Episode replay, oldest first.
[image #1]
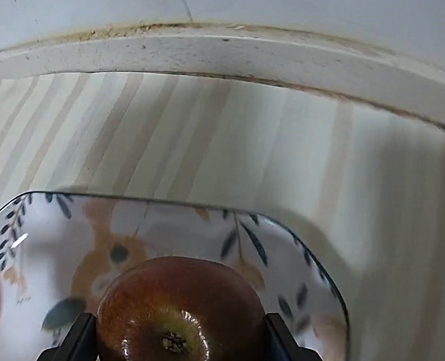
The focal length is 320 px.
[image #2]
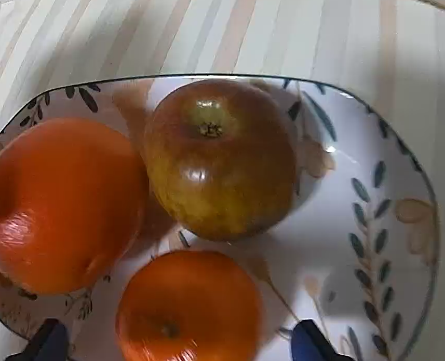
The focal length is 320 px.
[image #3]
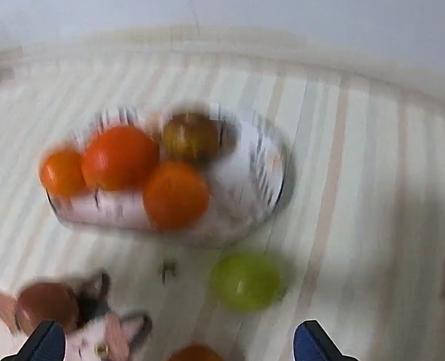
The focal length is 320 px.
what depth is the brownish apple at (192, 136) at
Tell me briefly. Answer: Depth: 0.311 meters.
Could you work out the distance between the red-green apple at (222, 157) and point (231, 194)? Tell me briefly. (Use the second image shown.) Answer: Approximately 0.013 meters.
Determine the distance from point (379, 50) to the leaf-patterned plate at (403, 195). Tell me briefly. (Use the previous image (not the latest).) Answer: Looks like 0.095 meters.
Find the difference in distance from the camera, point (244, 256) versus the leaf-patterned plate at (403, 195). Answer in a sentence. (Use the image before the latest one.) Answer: Point (244, 256) sits 0.024 meters further back.
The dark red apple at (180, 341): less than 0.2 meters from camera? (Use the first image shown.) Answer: Yes.
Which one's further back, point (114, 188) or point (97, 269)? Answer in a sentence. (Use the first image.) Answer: Point (114, 188) is the farther one.
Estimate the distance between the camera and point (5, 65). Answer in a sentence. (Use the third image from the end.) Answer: It's roughly 0.304 meters from the lens.
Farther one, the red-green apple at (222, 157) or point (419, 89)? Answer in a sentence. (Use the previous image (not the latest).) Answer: It's point (419, 89).
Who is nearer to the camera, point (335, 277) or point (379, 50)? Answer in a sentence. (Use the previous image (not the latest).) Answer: Point (335, 277) is nearer the lens.
